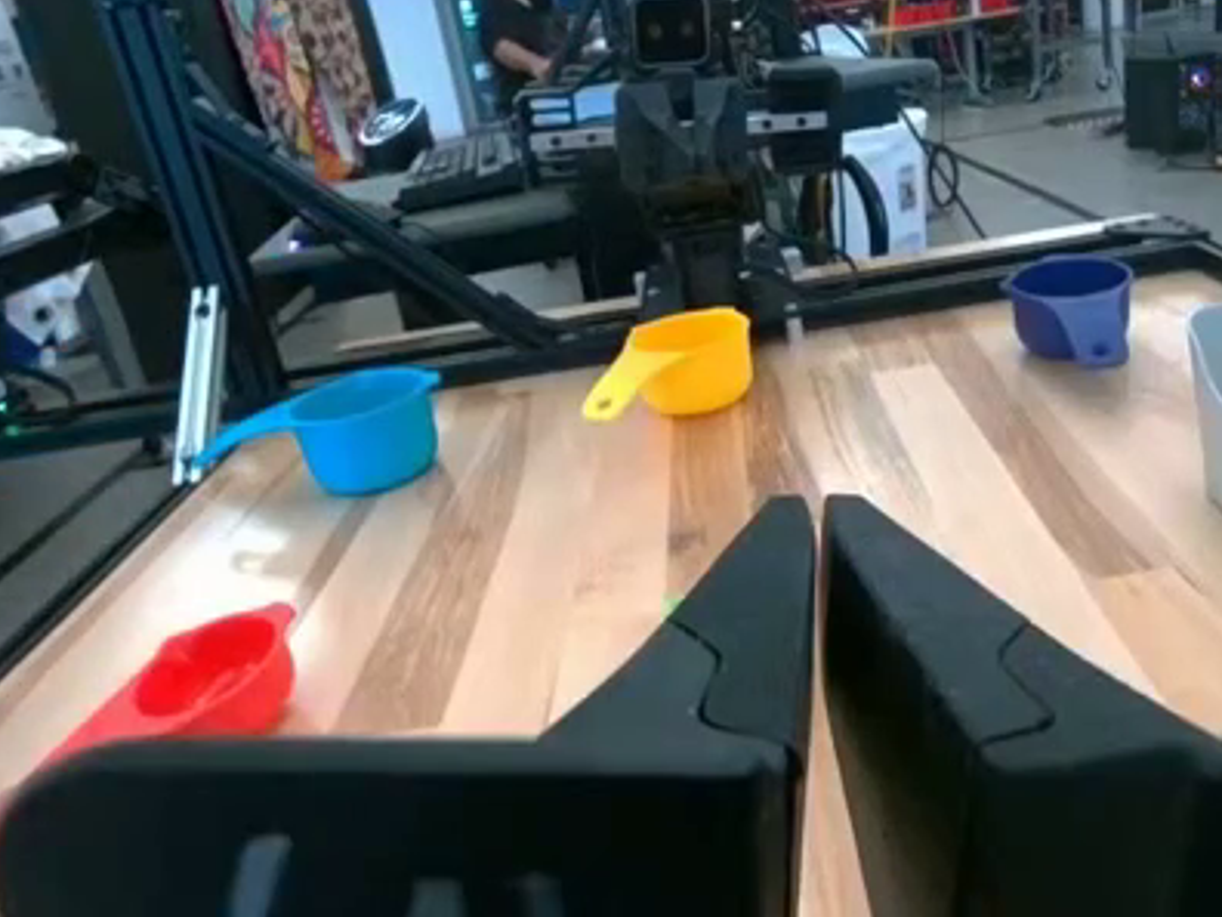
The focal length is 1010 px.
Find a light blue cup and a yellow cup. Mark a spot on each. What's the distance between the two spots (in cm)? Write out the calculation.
Light blue cup: pixel (362, 421), depth ~ 58.3 cm
Yellow cup: pixel (686, 353), depth ~ 62.0 cm
Gap across the image ~ 19.2 cm
Depth gap = 62.0 - 58.3 = 3.7 cm
Straight-line distance = sqrt(gap across the image**2 + depth gap**2) = sqrt(19.2**2 + 3.7**2) = 19.6 cm
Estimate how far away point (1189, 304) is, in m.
0.695
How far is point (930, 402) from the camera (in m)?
0.605
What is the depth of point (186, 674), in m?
0.412
